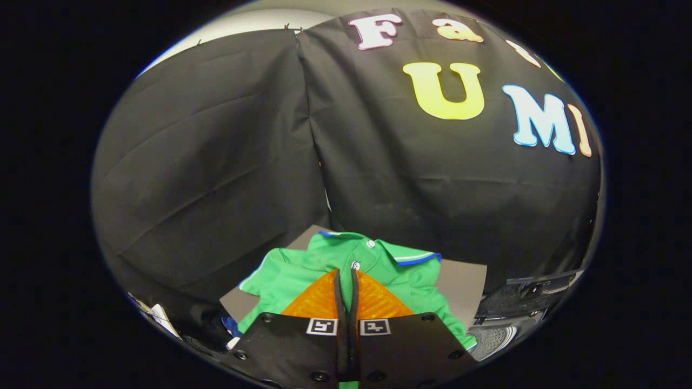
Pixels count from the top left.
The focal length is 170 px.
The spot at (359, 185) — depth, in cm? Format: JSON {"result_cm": 81.9}
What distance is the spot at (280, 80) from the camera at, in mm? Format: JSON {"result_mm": 569}
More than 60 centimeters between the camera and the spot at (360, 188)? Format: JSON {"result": true}
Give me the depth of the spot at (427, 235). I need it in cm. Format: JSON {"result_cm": 79.4}
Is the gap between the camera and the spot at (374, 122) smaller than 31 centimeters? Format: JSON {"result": false}
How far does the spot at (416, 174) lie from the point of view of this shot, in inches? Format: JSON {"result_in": 27.2}
